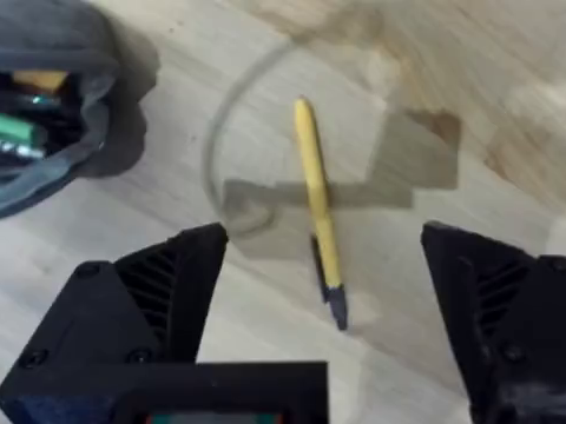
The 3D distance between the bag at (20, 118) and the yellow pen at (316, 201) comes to 16.3 cm.
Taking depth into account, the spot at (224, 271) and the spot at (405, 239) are 11.7 cm apart.
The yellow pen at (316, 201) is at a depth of 24.9 cm.
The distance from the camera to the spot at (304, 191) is 25.5 cm.
